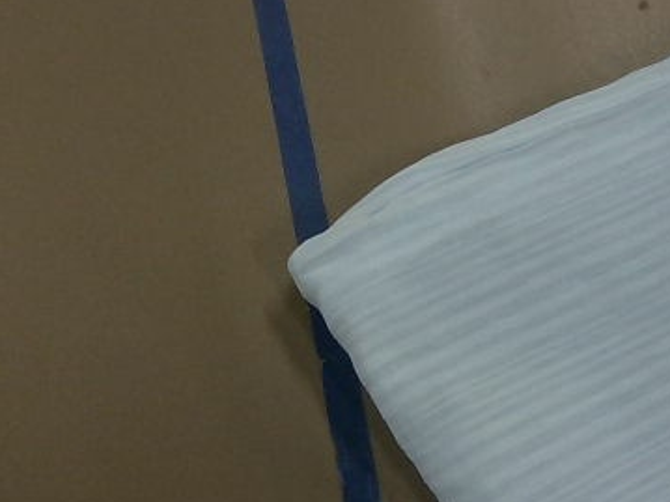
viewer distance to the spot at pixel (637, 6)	276 mm.
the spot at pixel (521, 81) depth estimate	267 mm.
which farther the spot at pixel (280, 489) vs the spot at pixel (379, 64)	The spot at pixel (379, 64).
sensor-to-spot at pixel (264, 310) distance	245 mm.
